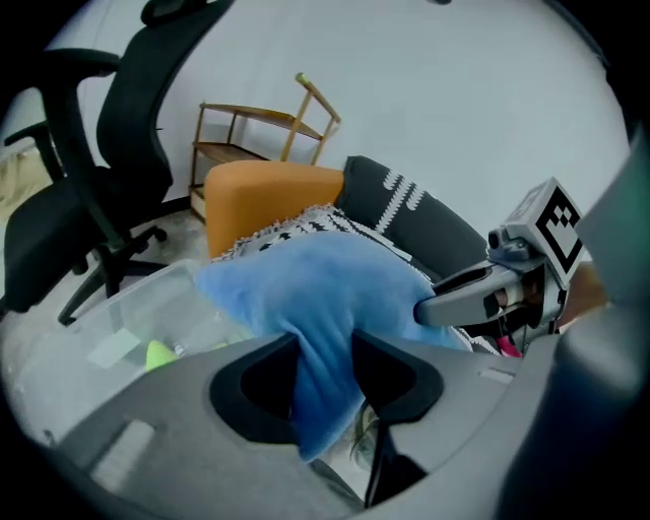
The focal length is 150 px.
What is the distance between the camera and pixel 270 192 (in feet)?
1.12

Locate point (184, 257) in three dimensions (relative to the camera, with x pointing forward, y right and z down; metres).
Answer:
(0.622, -0.711, -0.006)

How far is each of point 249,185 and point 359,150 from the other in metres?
0.58

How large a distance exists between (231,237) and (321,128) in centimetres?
68.3

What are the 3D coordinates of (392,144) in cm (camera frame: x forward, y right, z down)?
(55.4, 29.9, -50.3)

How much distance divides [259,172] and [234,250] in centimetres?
18.7

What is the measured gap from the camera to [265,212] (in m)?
0.36

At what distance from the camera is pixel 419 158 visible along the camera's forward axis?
531mm

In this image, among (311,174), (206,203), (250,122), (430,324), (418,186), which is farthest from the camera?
(250,122)

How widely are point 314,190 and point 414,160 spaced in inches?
18.50

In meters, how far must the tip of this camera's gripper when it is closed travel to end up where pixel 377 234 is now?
0.58

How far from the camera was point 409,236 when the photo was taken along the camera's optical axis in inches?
23.43

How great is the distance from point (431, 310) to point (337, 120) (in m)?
0.82

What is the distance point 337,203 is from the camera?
662 mm

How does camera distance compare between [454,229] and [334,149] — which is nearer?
[454,229]

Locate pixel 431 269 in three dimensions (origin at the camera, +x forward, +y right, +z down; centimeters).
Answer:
(58.9, 46.2, 4.8)

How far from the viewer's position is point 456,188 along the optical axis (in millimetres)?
502

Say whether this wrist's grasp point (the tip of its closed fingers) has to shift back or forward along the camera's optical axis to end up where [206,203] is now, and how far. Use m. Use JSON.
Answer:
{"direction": "forward", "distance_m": 0.161}

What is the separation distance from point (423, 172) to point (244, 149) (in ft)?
3.37

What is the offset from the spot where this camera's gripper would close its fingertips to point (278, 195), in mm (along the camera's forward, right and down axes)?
(259, -125, -215)

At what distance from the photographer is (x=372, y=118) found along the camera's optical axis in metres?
0.53

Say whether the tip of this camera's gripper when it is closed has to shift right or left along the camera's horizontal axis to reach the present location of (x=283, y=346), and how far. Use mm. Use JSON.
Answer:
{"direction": "left", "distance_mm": 30}

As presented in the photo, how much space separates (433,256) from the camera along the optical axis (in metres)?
0.57

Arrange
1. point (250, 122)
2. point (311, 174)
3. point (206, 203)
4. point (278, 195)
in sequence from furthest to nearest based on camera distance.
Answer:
point (250, 122) → point (311, 174) → point (278, 195) → point (206, 203)

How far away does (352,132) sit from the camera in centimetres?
59.6

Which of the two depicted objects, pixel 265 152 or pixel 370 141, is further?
pixel 265 152

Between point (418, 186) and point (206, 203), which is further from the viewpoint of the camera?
point (418, 186)
